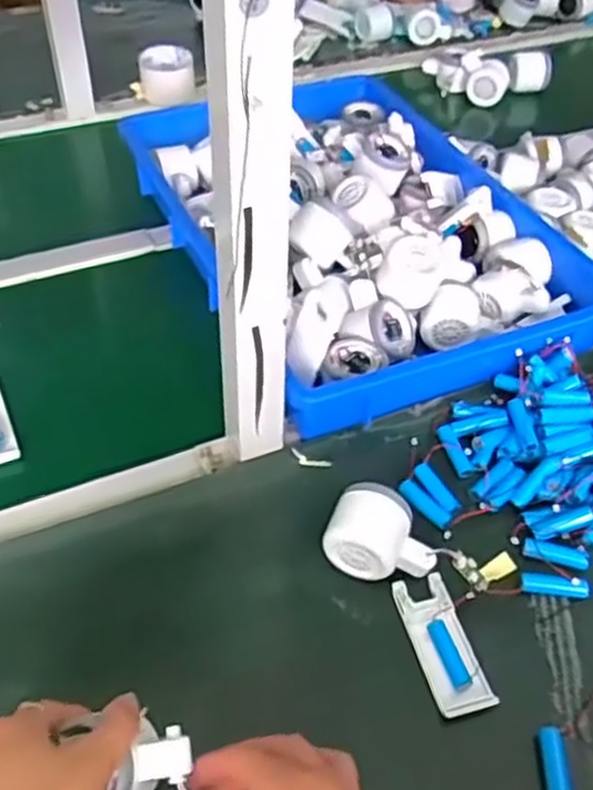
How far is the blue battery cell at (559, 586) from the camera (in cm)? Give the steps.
Opposite edges: (520, 581), (590, 591)
Actual size ≈ 5.5 cm
Size in the image = sqrt((590 - 520)^2 + (591 - 581)^2) = 71 px
Focal length ≈ 760 px
Depth = focal length * actual size / size in the image = 760 * 5.5 / 71 = 58.9 cm
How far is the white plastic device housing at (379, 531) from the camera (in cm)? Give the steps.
Opposite edges: (323, 550), (434, 551)
Actual size ≈ 8.6 cm
Size in the image = sqrt((434 - 323)^2 + (551 - 550)^2) = 111 px
Depth = focal length * actual size / size in the image = 760 * 8.6 / 111 = 58.9 cm
